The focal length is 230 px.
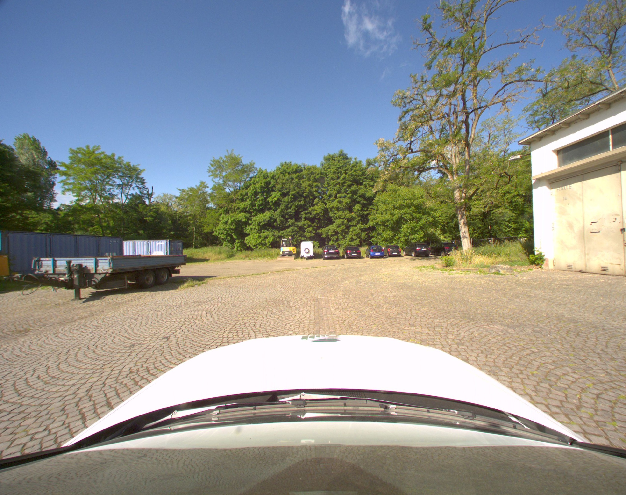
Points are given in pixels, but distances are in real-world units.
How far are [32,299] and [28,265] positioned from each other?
7.33 meters

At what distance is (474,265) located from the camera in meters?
11.9

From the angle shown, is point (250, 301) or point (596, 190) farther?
point (596, 190)

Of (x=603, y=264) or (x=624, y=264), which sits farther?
(x=603, y=264)

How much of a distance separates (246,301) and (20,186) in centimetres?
3221

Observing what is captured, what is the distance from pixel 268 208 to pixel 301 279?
3431 centimetres

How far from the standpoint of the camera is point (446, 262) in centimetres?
1318

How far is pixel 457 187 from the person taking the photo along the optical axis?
12981 millimetres

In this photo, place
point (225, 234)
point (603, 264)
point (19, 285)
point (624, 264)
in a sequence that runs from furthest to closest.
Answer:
point (225, 234) > point (19, 285) > point (603, 264) > point (624, 264)

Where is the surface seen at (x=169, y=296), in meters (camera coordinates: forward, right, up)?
(7.94, -5.02, -1.70)

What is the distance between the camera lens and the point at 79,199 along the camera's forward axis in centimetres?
3053

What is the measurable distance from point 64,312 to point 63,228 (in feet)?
231

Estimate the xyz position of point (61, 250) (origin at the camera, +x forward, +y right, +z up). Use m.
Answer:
(14.08, -15.38, -0.28)

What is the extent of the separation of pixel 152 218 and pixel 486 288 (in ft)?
147

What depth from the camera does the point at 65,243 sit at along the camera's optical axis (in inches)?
564

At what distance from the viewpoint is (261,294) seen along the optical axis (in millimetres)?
7821

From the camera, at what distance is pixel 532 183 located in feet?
33.3

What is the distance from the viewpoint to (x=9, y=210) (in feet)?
77.1

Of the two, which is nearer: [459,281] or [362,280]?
[459,281]

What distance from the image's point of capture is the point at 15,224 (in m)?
22.1

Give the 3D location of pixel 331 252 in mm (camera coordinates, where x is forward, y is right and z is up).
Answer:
(25575, 1567, -745)

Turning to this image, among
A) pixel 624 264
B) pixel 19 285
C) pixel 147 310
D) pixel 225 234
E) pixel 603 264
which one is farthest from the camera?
pixel 225 234

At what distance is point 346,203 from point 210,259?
22.5m
